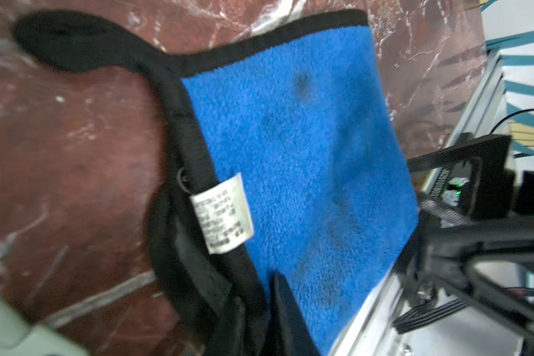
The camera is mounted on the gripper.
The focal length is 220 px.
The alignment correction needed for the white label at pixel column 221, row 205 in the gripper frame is 1.3 centimetres to the left and 3.8 centimetres up.
